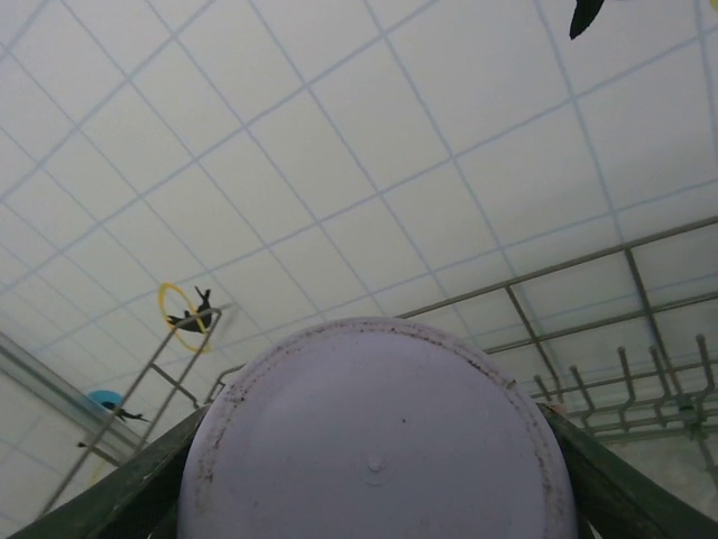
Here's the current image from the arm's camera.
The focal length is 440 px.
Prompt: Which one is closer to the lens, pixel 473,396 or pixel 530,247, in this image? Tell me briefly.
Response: Should be pixel 473,396.

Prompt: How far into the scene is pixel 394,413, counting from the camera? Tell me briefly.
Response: Roughly 2.9 inches.

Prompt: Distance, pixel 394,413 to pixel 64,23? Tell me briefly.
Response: Straight line: 14.9 inches.

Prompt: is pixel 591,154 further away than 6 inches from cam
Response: yes

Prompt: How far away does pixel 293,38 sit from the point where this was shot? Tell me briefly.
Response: About 11.1 inches from the camera.

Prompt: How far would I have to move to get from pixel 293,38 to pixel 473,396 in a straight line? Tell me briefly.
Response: Around 10.8 inches.

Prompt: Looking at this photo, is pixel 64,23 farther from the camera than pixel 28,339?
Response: no

